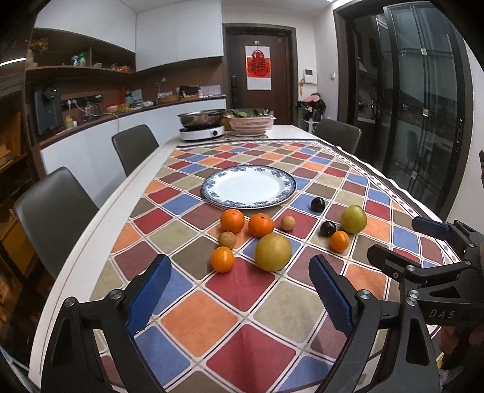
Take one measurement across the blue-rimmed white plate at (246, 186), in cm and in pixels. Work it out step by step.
Physical size: about 21.6 cm
Opposite edges: (201, 186), (295, 186)
Size in the image = 295 - 201 = 94 px
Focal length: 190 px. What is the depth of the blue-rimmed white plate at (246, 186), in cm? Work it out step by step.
Depth = focal length * physical size / size in the image = 190 * 21.6 / 94 = 43.7 cm
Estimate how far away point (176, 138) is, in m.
1.03
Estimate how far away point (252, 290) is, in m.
0.21
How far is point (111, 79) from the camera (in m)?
1.36
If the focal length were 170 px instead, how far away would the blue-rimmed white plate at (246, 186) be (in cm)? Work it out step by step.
Depth = focal length * physical size / size in the image = 170 * 21.6 / 94 = 39.1 cm
